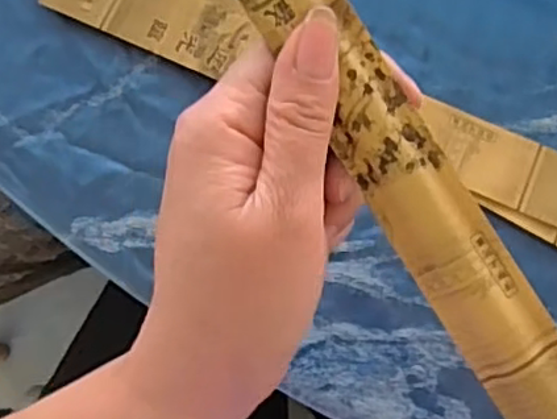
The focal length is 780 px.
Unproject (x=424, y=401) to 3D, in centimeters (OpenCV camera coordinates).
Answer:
(5.6, 7.3, 30.9)

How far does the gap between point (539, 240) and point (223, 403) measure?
0.161 meters

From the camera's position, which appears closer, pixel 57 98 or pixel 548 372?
pixel 548 372

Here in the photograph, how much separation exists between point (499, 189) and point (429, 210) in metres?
0.102

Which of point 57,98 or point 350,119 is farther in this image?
point 57,98

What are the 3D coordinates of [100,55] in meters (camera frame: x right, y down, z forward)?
(-0.077, -0.067, 0.331)

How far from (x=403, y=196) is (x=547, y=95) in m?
0.139

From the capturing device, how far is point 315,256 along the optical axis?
0.728 ft

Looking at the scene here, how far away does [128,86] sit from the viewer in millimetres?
330

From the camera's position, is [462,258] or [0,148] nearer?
[462,258]

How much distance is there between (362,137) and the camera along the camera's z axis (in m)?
0.228

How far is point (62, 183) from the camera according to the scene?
0.322m

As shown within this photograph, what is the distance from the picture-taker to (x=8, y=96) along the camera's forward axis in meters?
0.327

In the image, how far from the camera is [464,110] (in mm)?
330

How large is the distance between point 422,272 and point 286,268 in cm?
4.5

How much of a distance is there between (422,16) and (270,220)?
16.9 centimetres

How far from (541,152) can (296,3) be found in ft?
0.481

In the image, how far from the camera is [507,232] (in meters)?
0.320

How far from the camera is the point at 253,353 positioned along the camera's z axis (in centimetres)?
21.7

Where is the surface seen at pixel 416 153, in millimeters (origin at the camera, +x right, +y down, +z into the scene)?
(41, -17, 228)

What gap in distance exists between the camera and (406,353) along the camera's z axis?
1.024 ft
